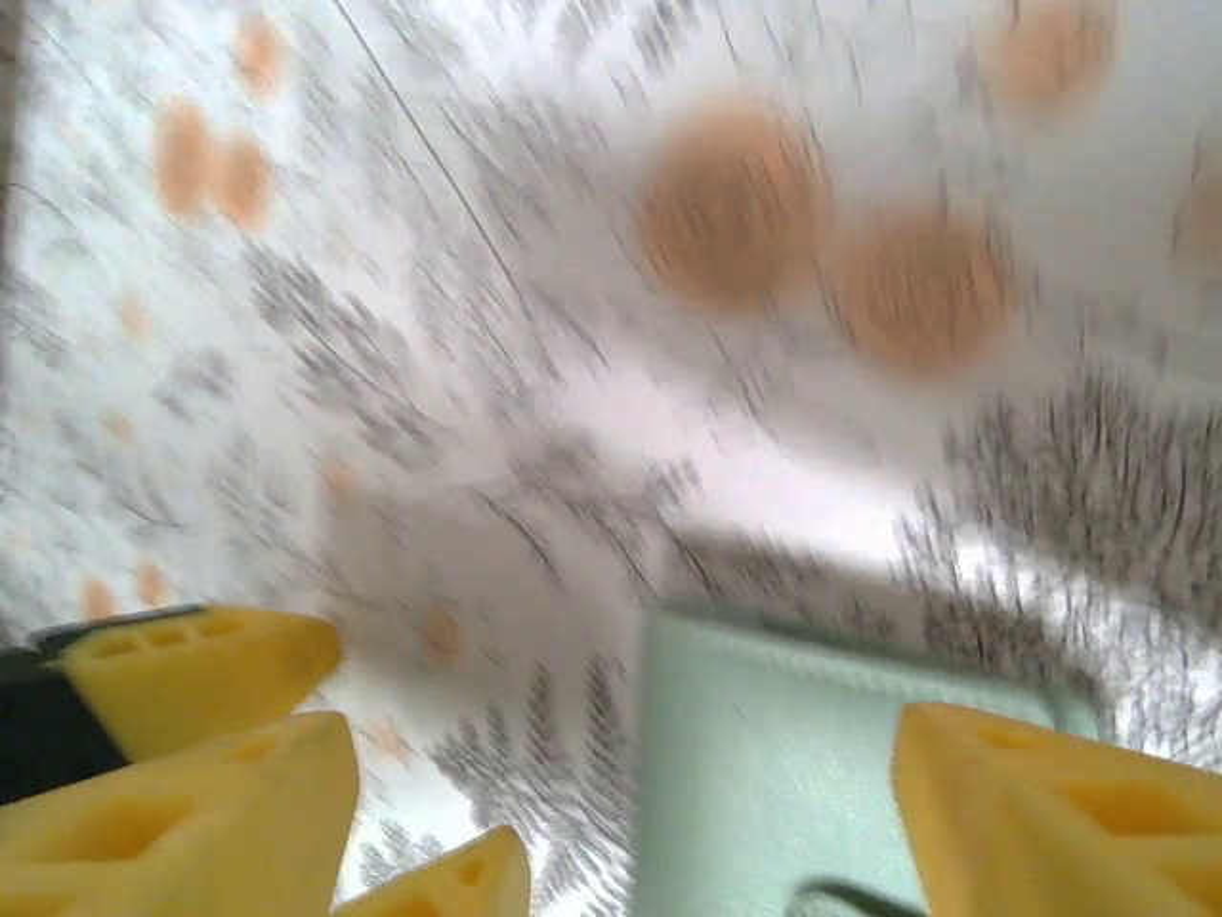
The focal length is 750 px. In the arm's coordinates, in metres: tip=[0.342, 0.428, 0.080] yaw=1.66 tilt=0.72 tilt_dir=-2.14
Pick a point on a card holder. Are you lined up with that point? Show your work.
Card holder: pixel (770, 721)
Spot straight below the gripper: (769, 655)
Error right in the image ≈ 0.000 m
Error up in the image ≈ -0.011 m
Image right, in the arm's axes = (cos(yaw), sin(yaw)) = (cos(1.66), sin(1.66)) = (-0.089, 0.996)
Image up, in the arm's axes = (-sin(yaw), cos(yaw)) = (-0.996, -0.089)
Move = error right × image right + error up × image up = 0.000 × (-0.089, 0.996) + (-0.011) × (-0.996, -0.089) = (0.011, 0.001) m
Target = tip + move = (0.342, 0.428) + (0.011, 0.001) = (0.353, 0.429) m
Distance to move = √(0.011² + 0.001²) = 0.011 m
Lined up (within 0.02 m)? 0.011 < 0.02, so yes
